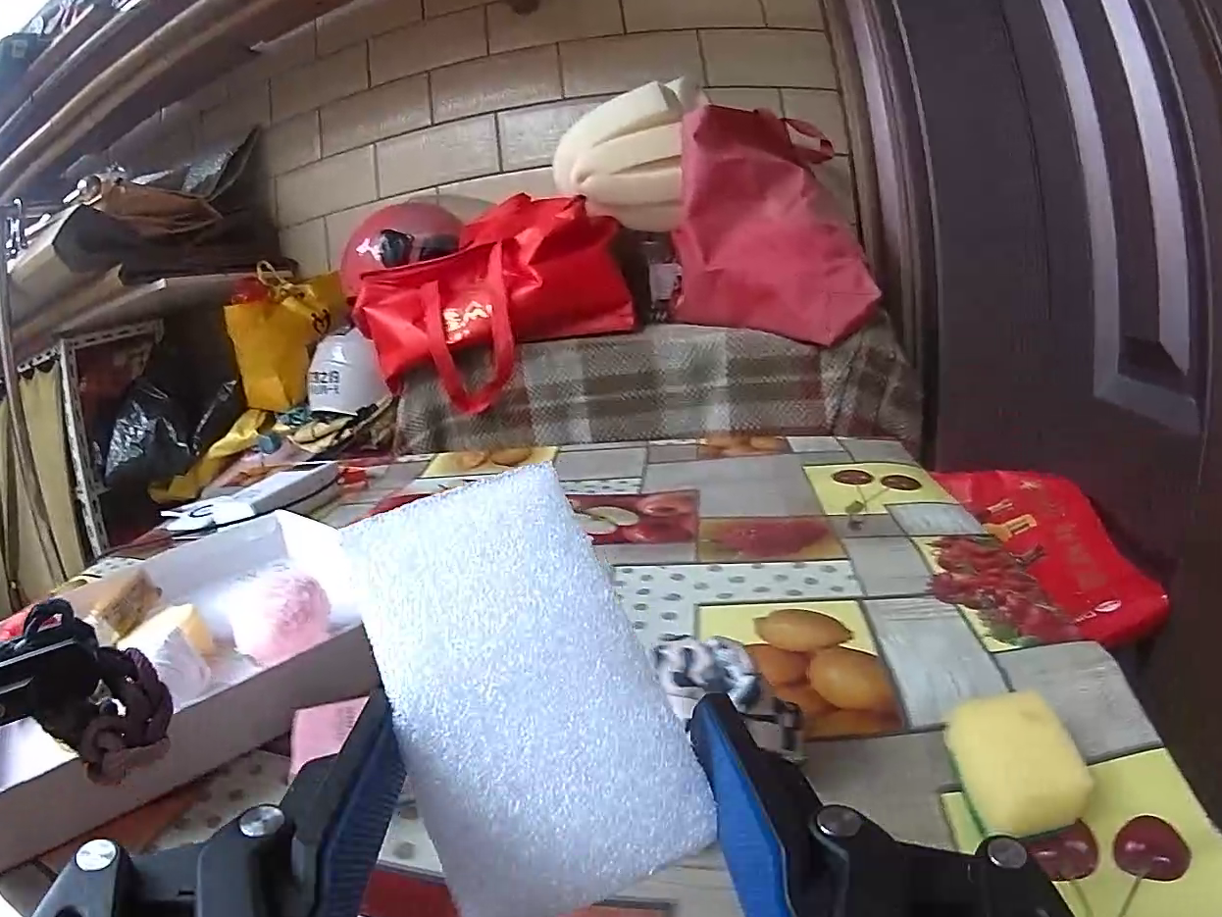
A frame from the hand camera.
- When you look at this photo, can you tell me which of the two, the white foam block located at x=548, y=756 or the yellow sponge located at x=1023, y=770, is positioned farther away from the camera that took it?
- The yellow sponge
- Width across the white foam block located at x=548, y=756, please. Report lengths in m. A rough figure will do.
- 0.05 metres
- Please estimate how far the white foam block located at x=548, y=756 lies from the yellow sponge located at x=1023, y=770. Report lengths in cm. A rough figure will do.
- 18 centimetres
